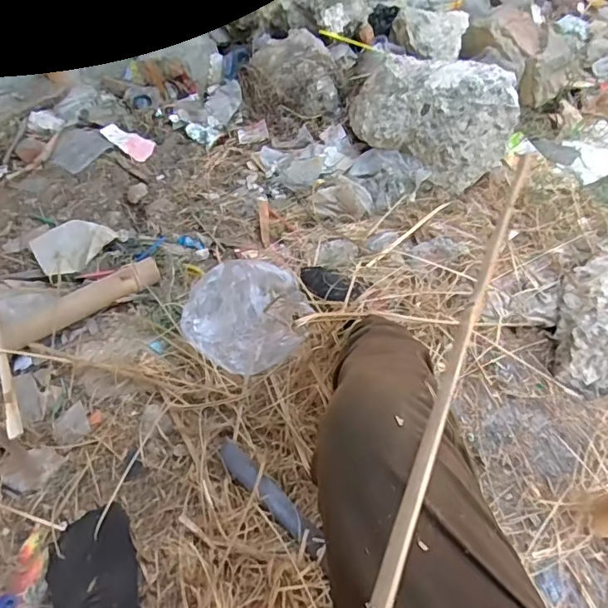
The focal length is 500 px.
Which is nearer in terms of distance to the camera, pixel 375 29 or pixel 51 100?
pixel 51 100

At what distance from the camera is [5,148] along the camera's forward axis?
3.609 ft

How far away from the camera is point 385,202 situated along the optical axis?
1039mm

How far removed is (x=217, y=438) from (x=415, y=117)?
0.73 metres

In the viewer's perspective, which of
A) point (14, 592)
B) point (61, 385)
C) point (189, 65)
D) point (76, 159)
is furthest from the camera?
point (189, 65)

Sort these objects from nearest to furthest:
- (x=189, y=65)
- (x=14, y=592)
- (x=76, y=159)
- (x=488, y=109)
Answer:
1. (x=14, y=592)
2. (x=488, y=109)
3. (x=76, y=159)
4. (x=189, y=65)

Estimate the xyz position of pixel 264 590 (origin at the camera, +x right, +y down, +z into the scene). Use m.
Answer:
(-0.048, 0.345, 0.598)

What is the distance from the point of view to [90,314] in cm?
86.2

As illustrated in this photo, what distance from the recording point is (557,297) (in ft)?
2.94

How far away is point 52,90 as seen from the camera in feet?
4.00

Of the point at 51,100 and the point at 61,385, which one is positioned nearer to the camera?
the point at 61,385

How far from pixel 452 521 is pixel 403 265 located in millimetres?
633

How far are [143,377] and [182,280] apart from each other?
20.7 cm

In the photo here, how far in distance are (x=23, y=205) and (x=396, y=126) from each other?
793 mm

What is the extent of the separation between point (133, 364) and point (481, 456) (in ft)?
1.82

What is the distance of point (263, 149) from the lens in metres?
1.14

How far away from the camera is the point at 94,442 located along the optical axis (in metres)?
0.73

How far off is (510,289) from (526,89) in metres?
0.55

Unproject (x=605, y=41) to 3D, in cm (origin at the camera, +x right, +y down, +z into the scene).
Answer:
(85.4, -74.3, 140.8)

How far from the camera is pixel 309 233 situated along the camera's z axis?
0.98 meters

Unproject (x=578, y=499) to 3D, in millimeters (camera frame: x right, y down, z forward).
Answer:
(376, 268, 680)

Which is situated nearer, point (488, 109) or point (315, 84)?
point (488, 109)

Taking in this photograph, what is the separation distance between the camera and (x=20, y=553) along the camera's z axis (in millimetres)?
645
